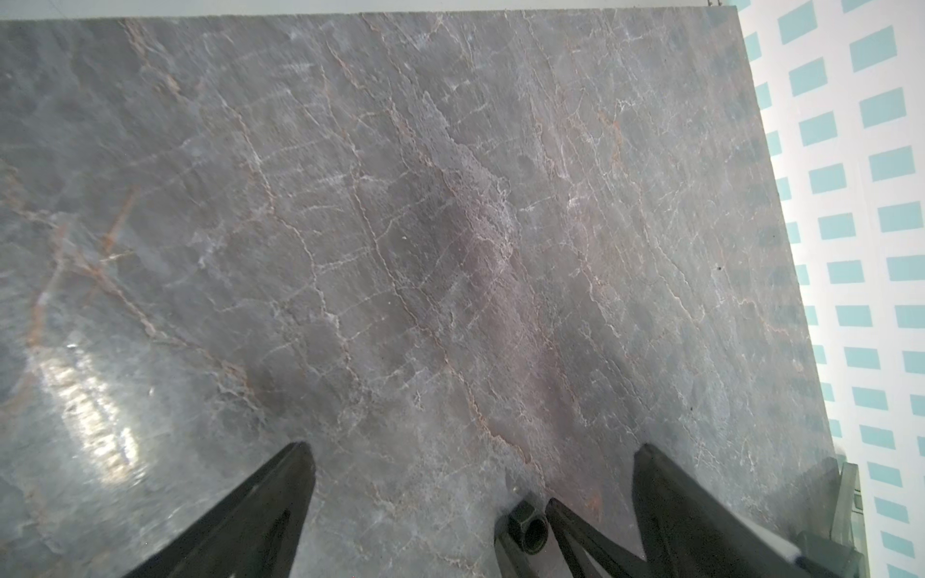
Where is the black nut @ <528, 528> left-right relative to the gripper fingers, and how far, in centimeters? About 3.5 centimetres right, I think.
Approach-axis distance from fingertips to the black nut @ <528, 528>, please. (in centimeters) 4.3 centimetres more.
